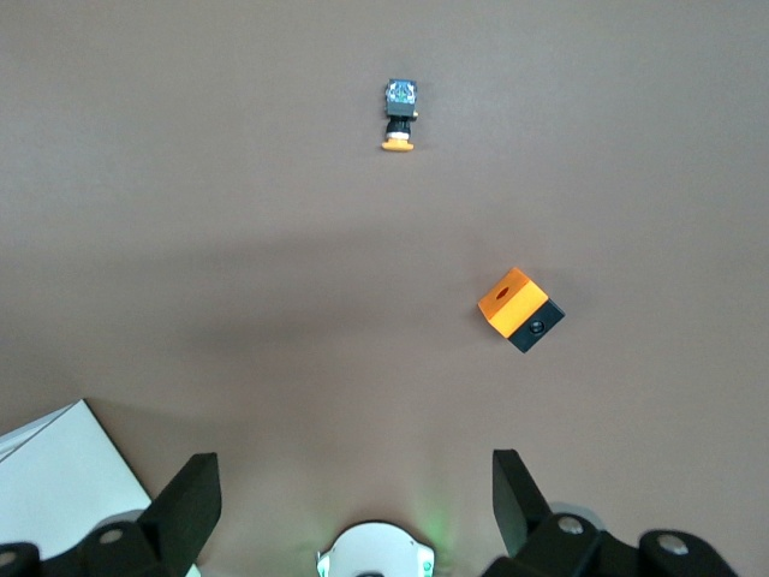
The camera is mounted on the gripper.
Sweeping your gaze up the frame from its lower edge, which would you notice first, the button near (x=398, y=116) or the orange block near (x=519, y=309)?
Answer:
the orange block
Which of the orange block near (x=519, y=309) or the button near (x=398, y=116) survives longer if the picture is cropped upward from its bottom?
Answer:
the button
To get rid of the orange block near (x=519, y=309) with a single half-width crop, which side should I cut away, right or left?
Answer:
right
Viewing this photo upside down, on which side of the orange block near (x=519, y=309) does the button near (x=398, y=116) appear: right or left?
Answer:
right
